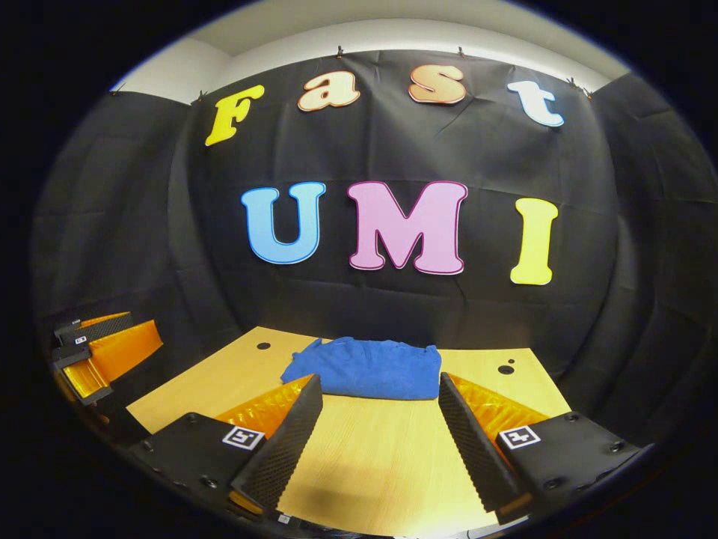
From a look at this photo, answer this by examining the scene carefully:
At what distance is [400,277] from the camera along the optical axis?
2.398 feet

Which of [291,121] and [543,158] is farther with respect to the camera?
[291,121]

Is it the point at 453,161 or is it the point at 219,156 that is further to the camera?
the point at 219,156

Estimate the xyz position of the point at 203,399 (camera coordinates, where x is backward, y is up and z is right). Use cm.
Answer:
(-45.1, -39.1, -43.9)

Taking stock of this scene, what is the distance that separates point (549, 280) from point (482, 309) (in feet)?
0.866

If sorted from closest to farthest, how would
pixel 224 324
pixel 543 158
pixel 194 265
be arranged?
pixel 543 158 → pixel 194 265 → pixel 224 324

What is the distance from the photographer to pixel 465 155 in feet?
1.957

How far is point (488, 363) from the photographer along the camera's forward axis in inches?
24.98

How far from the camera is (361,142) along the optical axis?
664 mm

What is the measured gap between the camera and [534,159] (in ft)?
1.756

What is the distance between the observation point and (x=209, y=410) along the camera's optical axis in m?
0.412

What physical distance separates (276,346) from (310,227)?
0.489 meters

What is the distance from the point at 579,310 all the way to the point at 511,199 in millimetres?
544

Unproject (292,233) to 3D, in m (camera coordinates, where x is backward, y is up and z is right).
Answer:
(-0.784, 0.140, -0.230)

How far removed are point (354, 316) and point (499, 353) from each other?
544 mm

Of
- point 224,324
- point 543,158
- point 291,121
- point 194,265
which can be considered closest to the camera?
point 543,158

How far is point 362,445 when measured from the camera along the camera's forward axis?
1.204ft

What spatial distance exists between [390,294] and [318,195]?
1.413 ft

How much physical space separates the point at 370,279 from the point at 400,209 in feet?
0.868

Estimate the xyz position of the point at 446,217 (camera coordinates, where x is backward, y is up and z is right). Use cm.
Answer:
(-64.6, 17.4, 25.1)

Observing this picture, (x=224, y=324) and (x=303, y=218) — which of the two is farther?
(x=224, y=324)

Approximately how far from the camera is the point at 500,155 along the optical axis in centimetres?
56.6

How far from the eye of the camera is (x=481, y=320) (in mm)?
700
